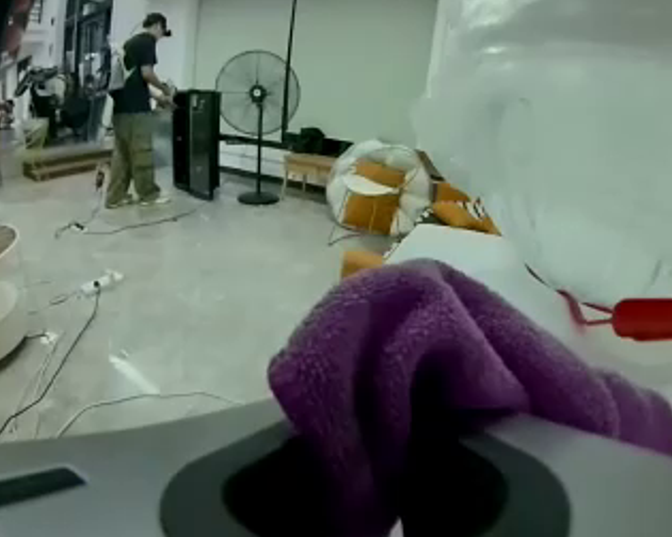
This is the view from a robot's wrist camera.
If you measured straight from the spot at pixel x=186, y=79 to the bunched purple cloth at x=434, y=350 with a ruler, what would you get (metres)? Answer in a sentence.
The spot at pixel x=186, y=79 and the bunched purple cloth at x=434, y=350 sit about 5.2 m from each other.
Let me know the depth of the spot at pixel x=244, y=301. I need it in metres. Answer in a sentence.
The depth of the spot at pixel x=244, y=301 is 1.7 m.
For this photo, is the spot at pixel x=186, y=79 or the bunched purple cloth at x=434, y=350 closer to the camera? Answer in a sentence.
Of the spot at pixel x=186, y=79 and the bunched purple cloth at x=434, y=350, the shallower in depth is the bunched purple cloth at x=434, y=350.
